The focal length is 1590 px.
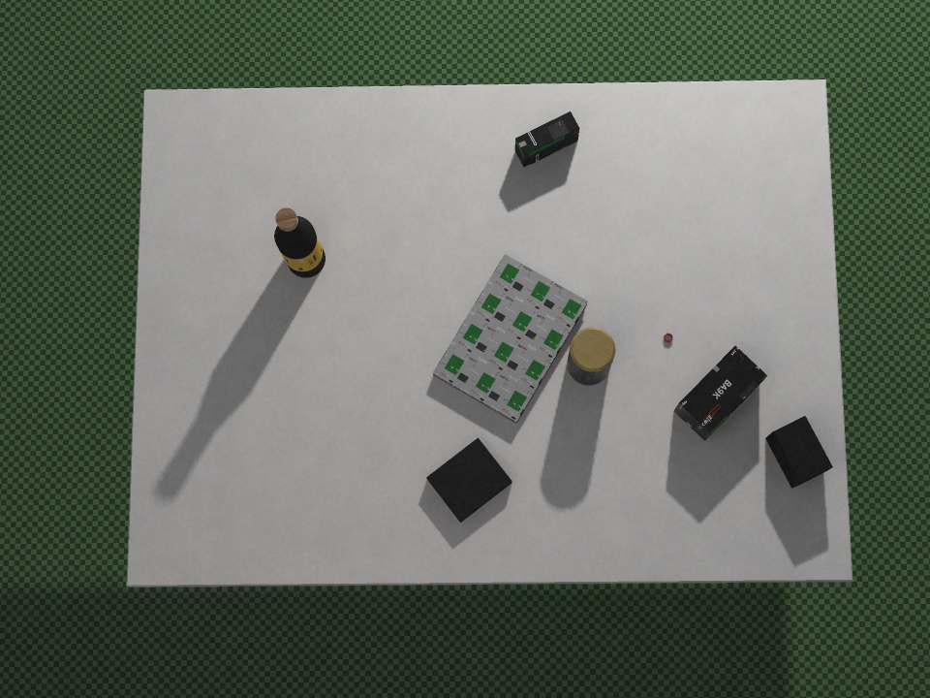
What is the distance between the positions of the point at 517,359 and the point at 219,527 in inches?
20.29

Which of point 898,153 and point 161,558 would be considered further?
point 898,153

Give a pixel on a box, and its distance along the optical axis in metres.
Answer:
(798, 452), 2.313 metres

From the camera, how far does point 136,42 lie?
342.3cm

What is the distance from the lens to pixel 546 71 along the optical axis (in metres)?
3.39

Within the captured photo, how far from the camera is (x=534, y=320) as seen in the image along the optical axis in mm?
2412

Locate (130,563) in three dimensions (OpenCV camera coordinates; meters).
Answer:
(-0.501, 0.321, 2.377)

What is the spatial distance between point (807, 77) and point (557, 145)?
1.11 metres

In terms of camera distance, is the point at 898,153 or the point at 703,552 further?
the point at 898,153

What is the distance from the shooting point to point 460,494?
2.36 meters

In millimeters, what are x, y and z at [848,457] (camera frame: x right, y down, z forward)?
(775, 218, 3210)

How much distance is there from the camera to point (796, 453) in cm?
231.3

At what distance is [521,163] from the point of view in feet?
8.14

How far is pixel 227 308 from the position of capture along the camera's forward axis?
245.0 cm

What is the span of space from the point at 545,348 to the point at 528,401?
3.38 inches

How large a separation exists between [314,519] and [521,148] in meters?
0.64

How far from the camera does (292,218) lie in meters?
2.23
